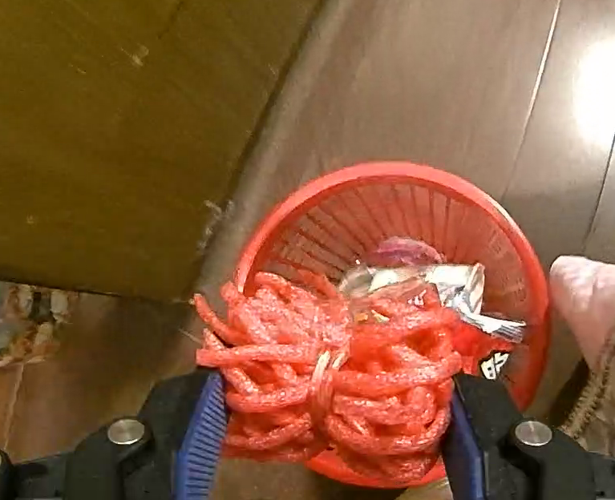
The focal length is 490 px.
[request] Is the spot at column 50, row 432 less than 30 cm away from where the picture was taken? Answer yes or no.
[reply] no
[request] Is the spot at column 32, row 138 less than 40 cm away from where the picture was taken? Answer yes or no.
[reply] yes
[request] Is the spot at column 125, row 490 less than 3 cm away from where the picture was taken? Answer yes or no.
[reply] no
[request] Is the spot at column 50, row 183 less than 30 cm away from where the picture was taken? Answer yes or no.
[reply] yes
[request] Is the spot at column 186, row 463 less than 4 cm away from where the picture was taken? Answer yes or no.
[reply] no
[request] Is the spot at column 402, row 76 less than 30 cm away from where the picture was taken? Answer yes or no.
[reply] no
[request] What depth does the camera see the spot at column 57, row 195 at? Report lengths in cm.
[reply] 26.4 cm
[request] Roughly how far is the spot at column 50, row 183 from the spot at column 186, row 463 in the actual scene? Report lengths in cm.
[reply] 22.9 cm
